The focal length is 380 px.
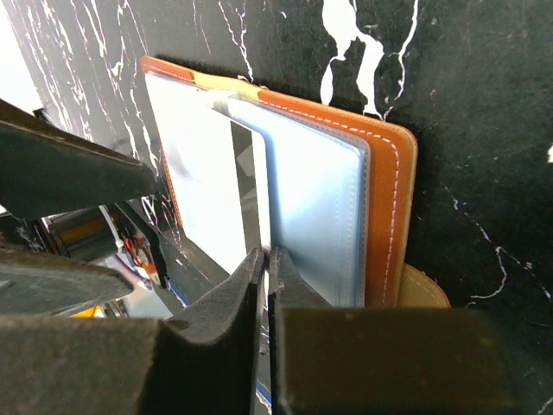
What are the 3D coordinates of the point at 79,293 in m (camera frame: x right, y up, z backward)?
(-0.069, -0.030, -0.132)

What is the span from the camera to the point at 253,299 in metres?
0.109

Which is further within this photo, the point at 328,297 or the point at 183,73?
the point at 183,73

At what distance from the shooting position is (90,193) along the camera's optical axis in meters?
0.170

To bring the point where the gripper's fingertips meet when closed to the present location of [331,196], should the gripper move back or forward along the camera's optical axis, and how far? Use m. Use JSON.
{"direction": "back", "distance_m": 0.040}

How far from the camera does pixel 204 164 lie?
0.171 meters

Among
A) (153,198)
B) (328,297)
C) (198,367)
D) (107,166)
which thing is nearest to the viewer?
(198,367)

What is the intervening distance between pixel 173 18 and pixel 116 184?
0.075 meters

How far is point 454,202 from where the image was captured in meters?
0.089

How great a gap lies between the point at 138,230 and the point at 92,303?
232mm

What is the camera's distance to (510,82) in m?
0.070

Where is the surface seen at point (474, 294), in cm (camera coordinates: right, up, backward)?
(5.1, -2.2, -9.4)

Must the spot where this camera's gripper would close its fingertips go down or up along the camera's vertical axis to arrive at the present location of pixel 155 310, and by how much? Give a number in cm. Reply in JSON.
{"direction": "down", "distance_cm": 10.9}

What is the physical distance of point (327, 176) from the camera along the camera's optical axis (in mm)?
108

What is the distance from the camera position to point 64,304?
13.6 cm

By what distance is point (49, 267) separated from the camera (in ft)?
0.398

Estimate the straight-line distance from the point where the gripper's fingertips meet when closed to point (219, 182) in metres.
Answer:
0.039

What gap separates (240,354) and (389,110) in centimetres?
6.9

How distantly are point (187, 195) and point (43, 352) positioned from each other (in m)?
0.179

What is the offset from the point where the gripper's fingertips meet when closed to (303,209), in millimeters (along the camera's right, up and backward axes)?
(13, 18, 26)

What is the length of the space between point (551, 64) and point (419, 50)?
0.026m

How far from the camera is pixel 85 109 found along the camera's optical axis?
0.351 m

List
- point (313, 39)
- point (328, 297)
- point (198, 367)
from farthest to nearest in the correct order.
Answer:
point (328, 297) → point (313, 39) → point (198, 367)

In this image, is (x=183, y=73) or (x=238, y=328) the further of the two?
(x=183, y=73)

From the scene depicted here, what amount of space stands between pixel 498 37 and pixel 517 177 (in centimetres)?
2.8

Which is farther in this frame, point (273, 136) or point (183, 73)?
point (183, 73)

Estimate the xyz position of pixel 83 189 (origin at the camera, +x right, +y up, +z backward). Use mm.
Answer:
(-86, 8, -168)
